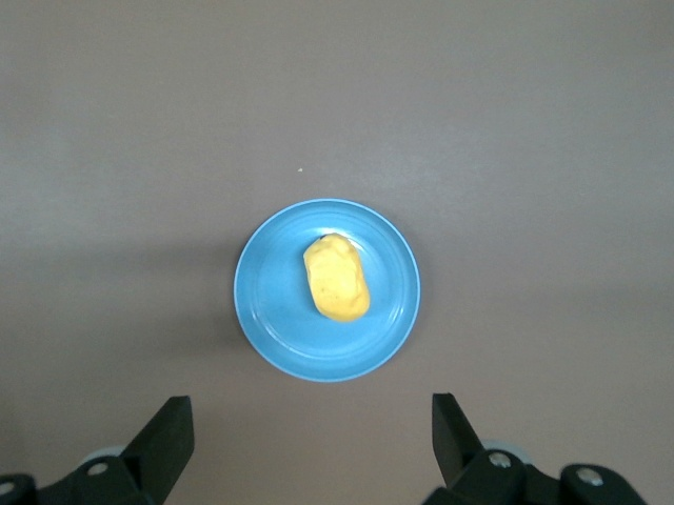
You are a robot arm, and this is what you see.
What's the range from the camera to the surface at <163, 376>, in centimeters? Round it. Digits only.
46

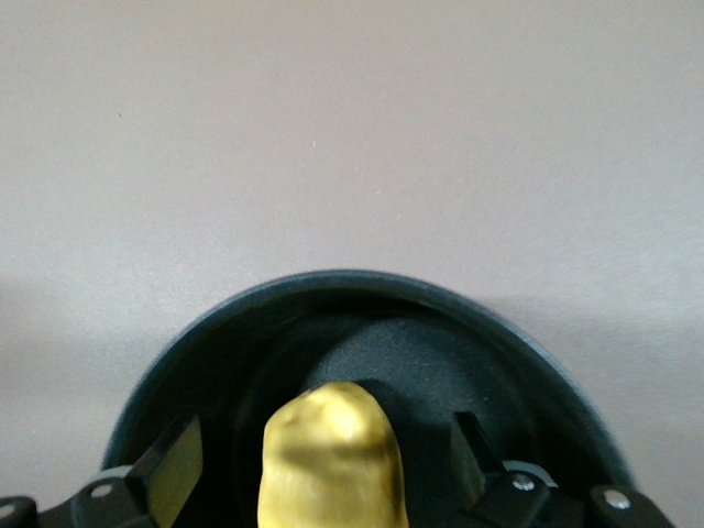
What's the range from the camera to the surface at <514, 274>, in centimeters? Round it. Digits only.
20

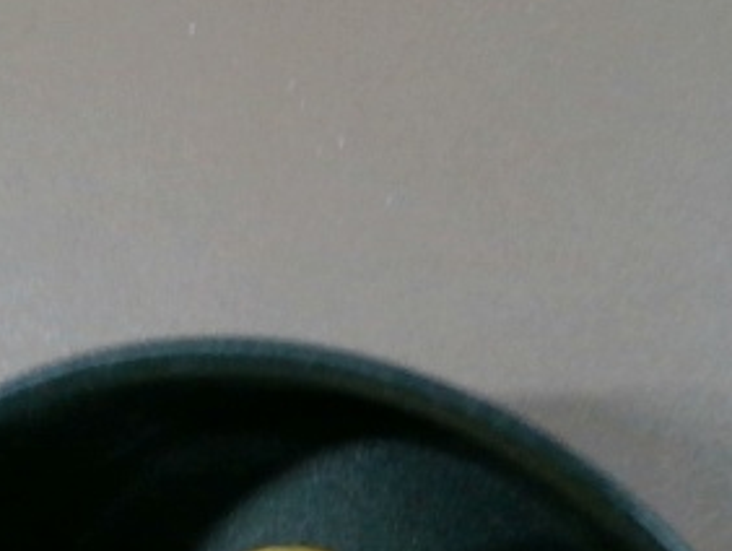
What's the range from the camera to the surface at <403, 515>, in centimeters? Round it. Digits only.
20

